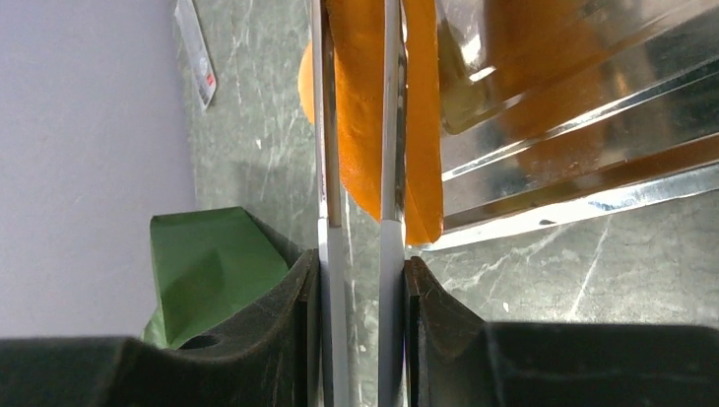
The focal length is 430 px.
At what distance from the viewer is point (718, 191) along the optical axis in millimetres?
148

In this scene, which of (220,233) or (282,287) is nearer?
(282,287)

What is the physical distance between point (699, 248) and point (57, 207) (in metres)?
0.805

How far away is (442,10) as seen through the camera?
0.241 meters

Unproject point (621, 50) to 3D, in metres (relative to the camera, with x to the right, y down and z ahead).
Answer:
(0.107, -0.062, 0.168)

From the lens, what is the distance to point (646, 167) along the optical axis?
16.6 centimetres

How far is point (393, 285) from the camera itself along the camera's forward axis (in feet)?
0.394

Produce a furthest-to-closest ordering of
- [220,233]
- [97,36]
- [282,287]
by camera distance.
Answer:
[97,36] → [220,233] → [282,287]

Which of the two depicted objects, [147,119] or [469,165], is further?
[147,119]

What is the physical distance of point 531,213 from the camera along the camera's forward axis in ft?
0.705

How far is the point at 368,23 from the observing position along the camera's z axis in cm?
14.1

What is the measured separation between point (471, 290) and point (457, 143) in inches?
3.56

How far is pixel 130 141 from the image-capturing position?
0.737 m

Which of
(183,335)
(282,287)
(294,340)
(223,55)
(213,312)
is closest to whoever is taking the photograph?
(294,340)

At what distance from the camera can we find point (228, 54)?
531 mm

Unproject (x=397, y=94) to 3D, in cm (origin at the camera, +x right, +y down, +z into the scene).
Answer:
(1.2, -3.4, 13.2)

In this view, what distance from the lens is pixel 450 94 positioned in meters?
0.248

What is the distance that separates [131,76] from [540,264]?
733 mm

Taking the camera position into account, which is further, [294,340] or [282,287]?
[282,287]

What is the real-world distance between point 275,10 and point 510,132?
293 mm

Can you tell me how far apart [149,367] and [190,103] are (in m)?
0.735

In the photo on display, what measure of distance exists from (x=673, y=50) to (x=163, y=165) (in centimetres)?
76.8

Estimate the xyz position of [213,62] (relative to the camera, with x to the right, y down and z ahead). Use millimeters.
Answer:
(-193, -186, 579)
